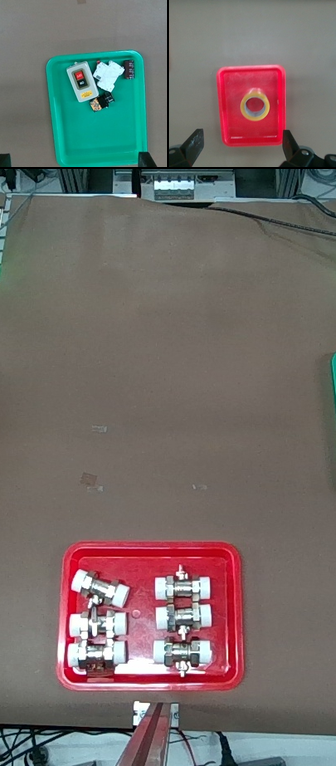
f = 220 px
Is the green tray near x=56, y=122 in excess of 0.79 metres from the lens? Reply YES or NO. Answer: NO
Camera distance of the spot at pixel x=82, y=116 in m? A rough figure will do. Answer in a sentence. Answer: Looking through the camera, the spot at pixel x=82, y=116 is about 0.63 metres away.
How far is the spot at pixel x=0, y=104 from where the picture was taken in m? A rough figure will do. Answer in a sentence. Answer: Measured from the camera, the spot at pixel x=0, y=104 is 0.63 metres away.
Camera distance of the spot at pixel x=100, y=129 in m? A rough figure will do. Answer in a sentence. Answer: From the viewpoint of this photo, the spot at pixel x=100, y=129 is 0.64 metres away.
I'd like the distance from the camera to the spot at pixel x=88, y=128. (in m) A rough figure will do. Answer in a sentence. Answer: Measured from the camera, the spot at pixel x=88, y=128 is 0.64 metres away.
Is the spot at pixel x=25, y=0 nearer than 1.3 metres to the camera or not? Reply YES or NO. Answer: YES
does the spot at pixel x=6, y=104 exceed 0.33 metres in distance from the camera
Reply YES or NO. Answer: YES
